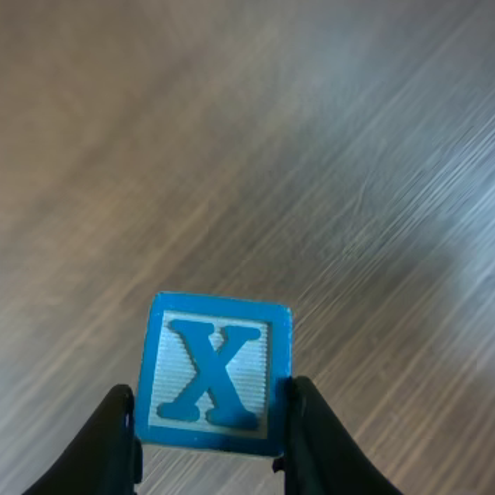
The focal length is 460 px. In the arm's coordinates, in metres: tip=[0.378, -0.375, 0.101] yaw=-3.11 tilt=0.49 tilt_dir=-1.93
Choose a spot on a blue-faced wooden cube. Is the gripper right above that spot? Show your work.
Blue-faced wooden cube: pixel (216, 369)
Going straight down, the gripper lands at: (205, 404)
Gap right in the image ≈ 0.001 m
Gap up in the image ≈ 0.008 m
Image right, in the arm's axes = (cos(yaw), sin(yaw)) = (cos(-3.11), sin(-3.11)) = (-1.000, -0.032)
Image up, in the arm's axes = (-sin(yaw), cos(yaw)) = (0.032, -1.000)
Move = gap right * image right + gap up * image up = 0.001 * (-1.000, -0.032) + 0.008 * (0.032, -1.000) = (-0.001, -0.008) m
New position = tip + move = (0.378, -0.375) + (-0.001, -0.008) = (0.377, -0.383) m
Length of the move = sqrt((-0.001)^2 + (-0.008)^2) = 0.008 m
Lined up (within 0.02 m)? 0.008 < 0.02, so yes
